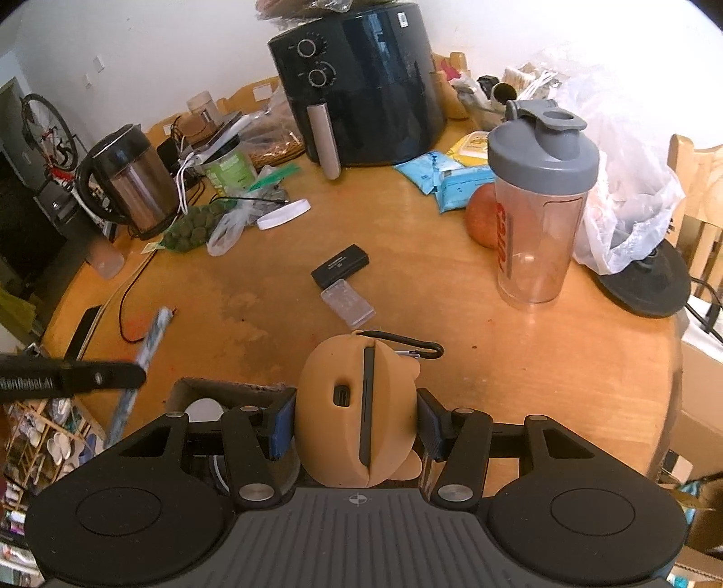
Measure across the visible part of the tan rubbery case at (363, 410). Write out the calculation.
True size ≈ 4.3 cm
Endpoints: (296, 400), (416, 419)
Size in the image = √((416 - 296)² + (419 - 400)²) = 121 px
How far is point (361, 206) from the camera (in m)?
0.502
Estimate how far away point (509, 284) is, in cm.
30.9
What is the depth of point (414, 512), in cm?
5.3
